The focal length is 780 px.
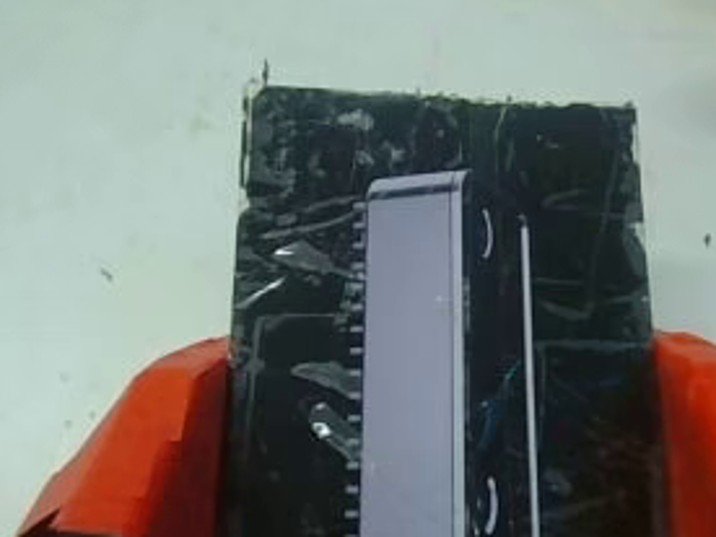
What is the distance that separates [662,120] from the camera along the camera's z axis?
184 mm

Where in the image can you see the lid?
[439, 359]

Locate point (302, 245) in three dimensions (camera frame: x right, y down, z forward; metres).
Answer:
(-0.008, -0.003, 0.119)

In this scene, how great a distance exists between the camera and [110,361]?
14.2 centimetres

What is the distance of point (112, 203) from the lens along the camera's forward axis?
0.543ft

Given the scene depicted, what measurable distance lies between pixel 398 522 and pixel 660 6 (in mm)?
169

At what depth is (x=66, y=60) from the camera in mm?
190

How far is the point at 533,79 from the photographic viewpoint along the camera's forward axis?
0.193 m

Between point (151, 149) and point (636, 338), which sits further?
point (151, 149)

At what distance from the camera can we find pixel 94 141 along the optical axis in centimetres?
17.6

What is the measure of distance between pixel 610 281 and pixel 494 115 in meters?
0.032

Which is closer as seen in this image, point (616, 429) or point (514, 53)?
point (616, 429)

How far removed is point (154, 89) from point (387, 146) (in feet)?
0.262

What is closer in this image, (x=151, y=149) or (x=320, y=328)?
(x=320, y=328)

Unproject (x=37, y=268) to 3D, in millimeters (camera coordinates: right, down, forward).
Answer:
(-58, 1, 154)

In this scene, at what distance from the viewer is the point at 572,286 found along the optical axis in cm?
11.2

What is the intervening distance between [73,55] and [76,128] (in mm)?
23

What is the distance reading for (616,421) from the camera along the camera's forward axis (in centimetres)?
10.3
